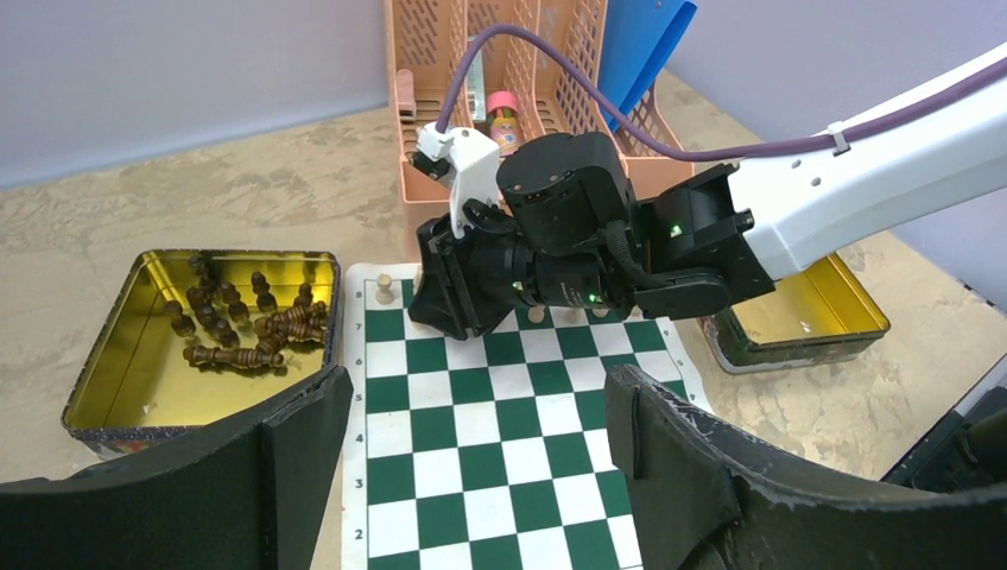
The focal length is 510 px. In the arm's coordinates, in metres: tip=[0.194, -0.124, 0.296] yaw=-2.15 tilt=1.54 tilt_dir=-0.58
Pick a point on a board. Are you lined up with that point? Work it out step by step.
Board: pixel (483, 483)
Where the gripper would land if lowered straight down: below the picture
Offset right in the picture ~ 0.023 m
Offset up in the picture ~ 0.071 m
Picture right, in the arm's axes = (cos(yaw), sin(yaw)) = (cos(-2.15), sin(-2.15)) = (-0.547, -0.837)
Picture up, in the arm's axes = (-sin(yaw), cos(yaw)) = (0.837, -0.547)
Move = offset right * picture right + offset up * picture up = 0.023 * (-0.547, -0.837) + 0.071 * (0.837, -0.547) = (0.047, -0.058) m
Target = tip + move = (0.194, -0.124) + (0.047, -0.058) = (0.241, -0.182) m
Distance to move = sqrt(0.047**2 + (-0.058)**2) = 0.075 m
Lined up (within 0.02 m)? 0.075 >= 0.02, so no
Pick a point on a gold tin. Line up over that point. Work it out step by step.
Gold tin: pixel (145, 397)
Where the gripper would land if lowered straight down: below the picture
Offset right in the picture ~ -0.257 m
Offset up in the picture ~ 0.124 m
Picture right, in the arm's axes = (cos(yaw), sin(yaw)) = (cos(-2.15), sin(-2.15)) = (-0.547, -0.837)
Picture up, in the arm's axes = (-sin(yaw), cos(yaw)) = (0.837, -0.547)
Move = offset right * picture right + offset up * picture up = -0.257 * (-0.547, -0.837) + 0.124 * (0.837, -0.547) = (0.244, 0.147) m
Target = tip + move = (0.194, -0.124) + (0.244, 0.147) = (0.438, 0.023) m
Distance to move = sqrt(0.244**2 + 0.147**2) = 0.285 m
Already lined up (within 0.02 m)? 0.285 >= 0.02, so no
